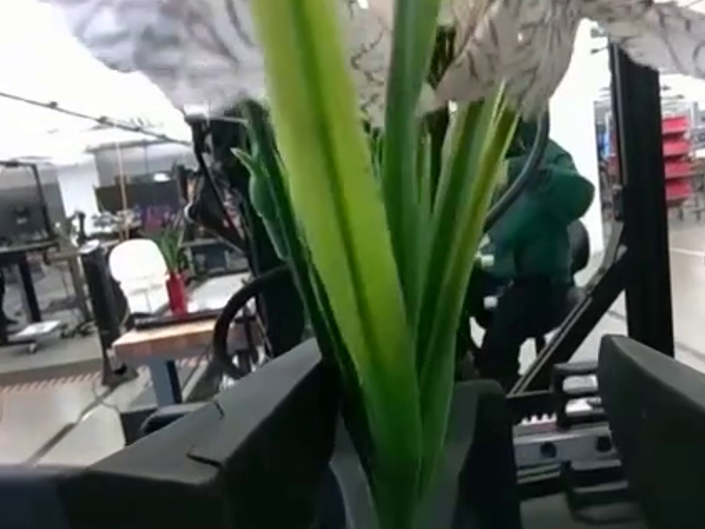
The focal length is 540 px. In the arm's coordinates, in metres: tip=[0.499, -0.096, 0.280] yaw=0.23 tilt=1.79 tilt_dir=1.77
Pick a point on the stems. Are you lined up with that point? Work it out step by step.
Stems: at (390, 297)
Going straight down, the gripper lands at: (478, 362)
Error right in the picture ≈ -0.015 m
Error up in the picture ≈ -0.018 m, ignoring height (the point only appears above the landing spot because of the viewpoint)
Picture right, in the arm's axes = (cos(yaw), sin(yaw)) = (cos(0.23), sin(0.23)) = (0.974, 0.228)
Picture up, in the arm's axes = (-sin(yaw), cos(yaw)) = (-0.228, 0.974)
Move = error right × picture right + error up × picture up = -0.015 × (0.974, 0.228) + (-0.018) × (-0.228, 0.974) = (-0.011, -0.021) m
Goal = tip + move = (0.499, -0.096) + (-0.011, -0.021) = (0.488, -0.117) m
Distance to move = √((-0.011)² + (-0.021)²) = 0.024 m
Lined up (within 0.02 m)? 0.024 ≥ 0.02, so no
